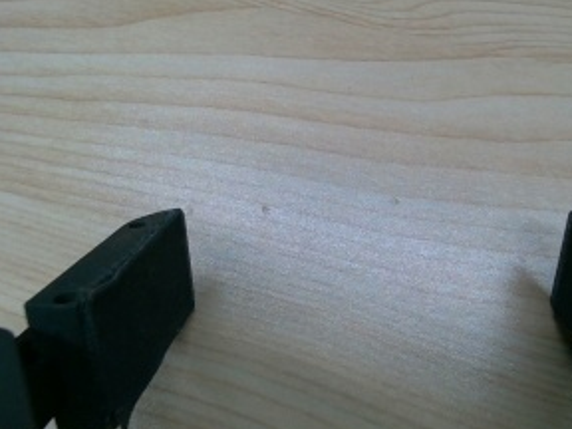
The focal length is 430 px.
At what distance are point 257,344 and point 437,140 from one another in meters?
0.073

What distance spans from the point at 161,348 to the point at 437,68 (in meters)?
0.110

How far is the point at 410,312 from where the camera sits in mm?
96

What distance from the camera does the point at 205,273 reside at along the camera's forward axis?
0.106m

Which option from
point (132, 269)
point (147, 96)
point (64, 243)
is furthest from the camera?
point (147, 96)

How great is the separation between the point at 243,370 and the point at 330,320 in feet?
0.071

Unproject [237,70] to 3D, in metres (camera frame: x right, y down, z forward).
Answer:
(-0.014, -0.044, 0.135)

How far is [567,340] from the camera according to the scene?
89 mm

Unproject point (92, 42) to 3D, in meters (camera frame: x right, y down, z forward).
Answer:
(-0.061, -0.055, 0.146)

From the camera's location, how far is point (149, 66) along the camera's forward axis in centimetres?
13.9

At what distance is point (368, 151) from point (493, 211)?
0.037 meters

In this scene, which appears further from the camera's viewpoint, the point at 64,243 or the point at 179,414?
the point at 64,243

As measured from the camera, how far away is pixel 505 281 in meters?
0.097

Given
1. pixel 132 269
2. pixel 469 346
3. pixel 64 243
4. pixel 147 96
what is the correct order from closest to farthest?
pixel 132 269
pixel 469 346
pixel 64 243
pixel 147 96

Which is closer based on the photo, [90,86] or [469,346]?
[469,346]

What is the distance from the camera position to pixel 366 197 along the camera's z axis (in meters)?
0.111

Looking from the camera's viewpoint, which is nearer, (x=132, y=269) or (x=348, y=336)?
(x=132, y=269)

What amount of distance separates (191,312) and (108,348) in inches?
1.44

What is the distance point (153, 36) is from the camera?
145mm

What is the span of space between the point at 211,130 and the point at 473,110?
0.249ft

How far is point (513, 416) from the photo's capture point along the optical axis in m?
0.084

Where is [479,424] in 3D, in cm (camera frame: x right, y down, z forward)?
(4.0, 4.3, 8.4)

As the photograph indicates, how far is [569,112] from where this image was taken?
0.118 meters
